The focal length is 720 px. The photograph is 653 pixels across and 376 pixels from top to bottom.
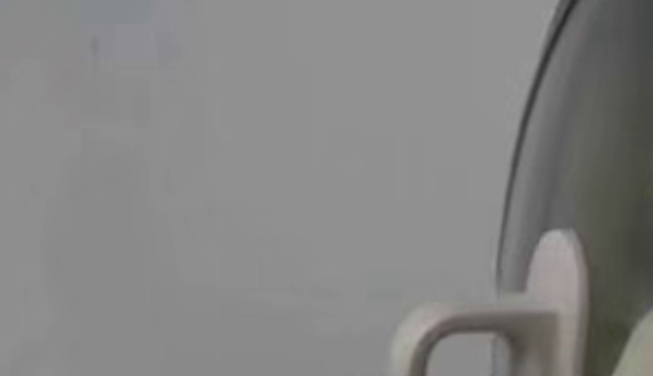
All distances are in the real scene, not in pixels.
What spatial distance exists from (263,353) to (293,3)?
9.13 inches

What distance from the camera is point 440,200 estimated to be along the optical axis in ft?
1.576

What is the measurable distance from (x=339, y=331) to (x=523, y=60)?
21.9cm

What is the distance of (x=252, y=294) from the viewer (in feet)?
1.583

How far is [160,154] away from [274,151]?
75 millimetres

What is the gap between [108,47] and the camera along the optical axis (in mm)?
486

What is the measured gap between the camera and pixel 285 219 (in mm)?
482

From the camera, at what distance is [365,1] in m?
0.482

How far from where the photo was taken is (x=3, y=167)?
49.1 cm

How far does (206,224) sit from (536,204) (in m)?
0.252

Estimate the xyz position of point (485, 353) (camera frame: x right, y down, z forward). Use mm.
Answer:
(109, 113, 478)

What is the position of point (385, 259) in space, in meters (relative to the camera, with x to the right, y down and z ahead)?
(0.040, 0.048, 0.481)

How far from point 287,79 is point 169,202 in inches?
4.42

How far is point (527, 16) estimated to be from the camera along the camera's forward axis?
48.1 cm

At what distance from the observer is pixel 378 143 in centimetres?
48.1

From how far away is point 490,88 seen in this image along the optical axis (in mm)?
481

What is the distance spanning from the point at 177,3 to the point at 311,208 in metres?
0.158

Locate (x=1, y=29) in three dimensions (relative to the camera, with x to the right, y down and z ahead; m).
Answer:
(-0.212, -0.102, 0.493)
